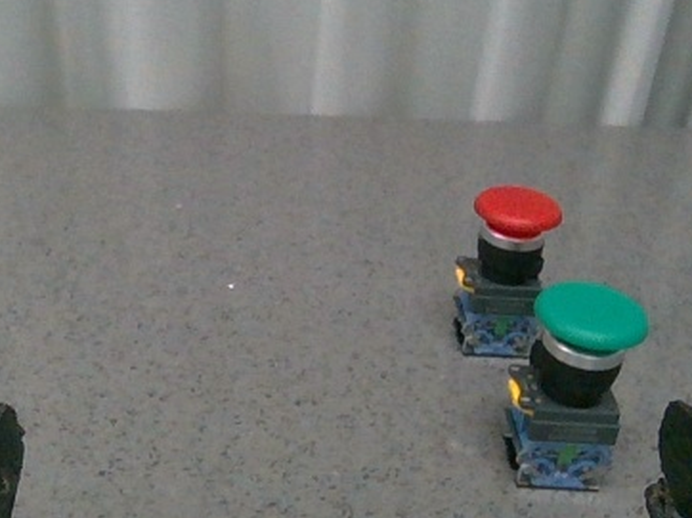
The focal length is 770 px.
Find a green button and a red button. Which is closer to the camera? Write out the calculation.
Green button: at (589, 316), depth ≈ 26.0 cm
Red button: at (513, 211), depth ≈ 33.8 cm
Comparison: 26.0 < 33.8
Closer: green button
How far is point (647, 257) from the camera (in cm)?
46.4
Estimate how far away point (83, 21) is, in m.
0.672
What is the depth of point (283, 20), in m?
0.653
